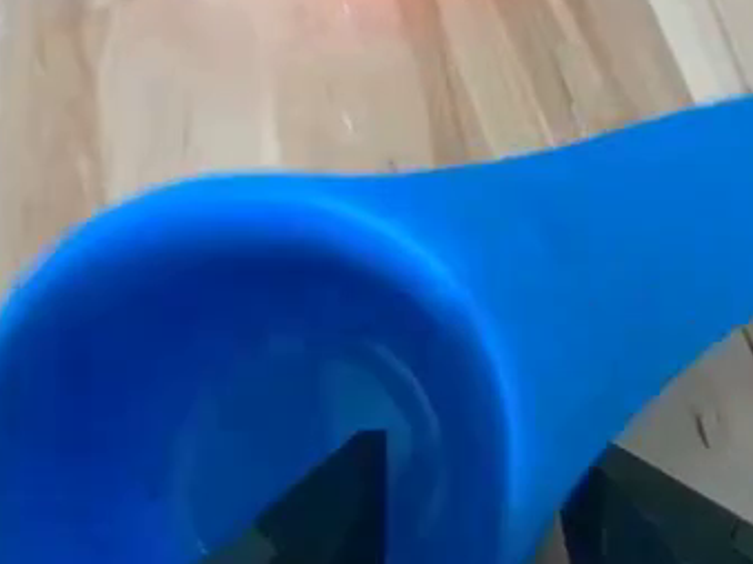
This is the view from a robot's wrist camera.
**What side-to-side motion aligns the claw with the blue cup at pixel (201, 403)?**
Left: 4.7 centimeters

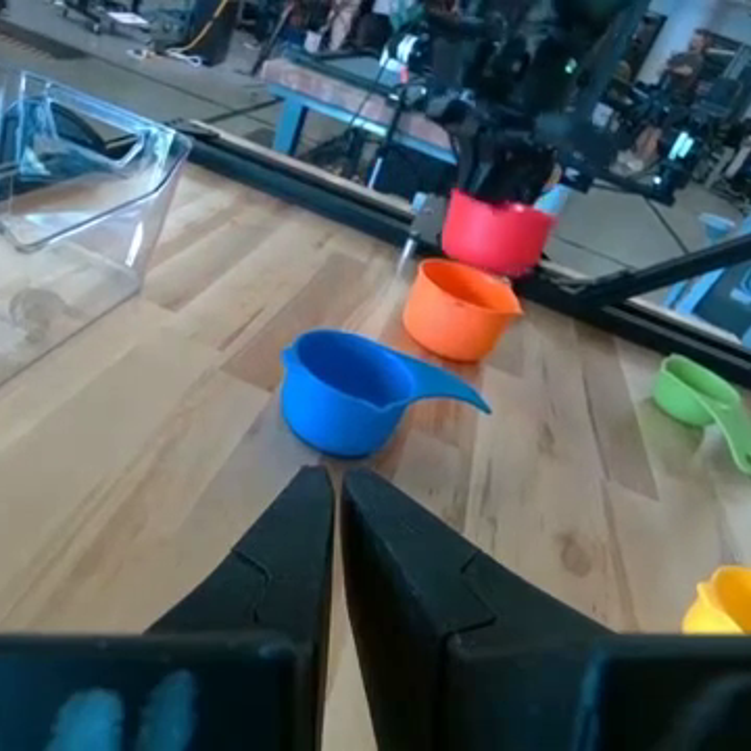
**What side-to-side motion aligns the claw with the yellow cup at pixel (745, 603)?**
Right: 22.7 centimeters

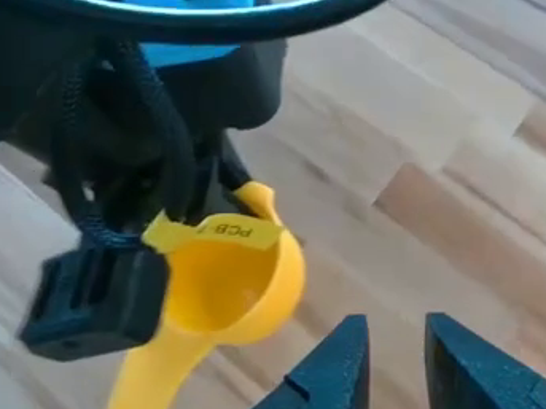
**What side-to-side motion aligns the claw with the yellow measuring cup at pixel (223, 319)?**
Left: 7.1 centimeters

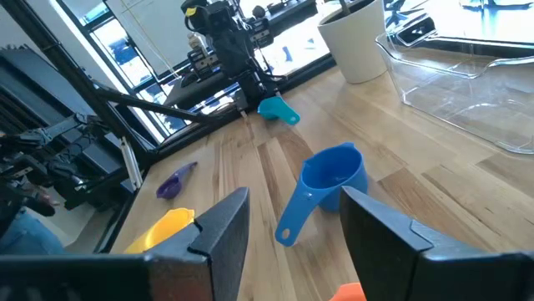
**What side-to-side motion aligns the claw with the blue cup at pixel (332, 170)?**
Right: 6.7 centimeters

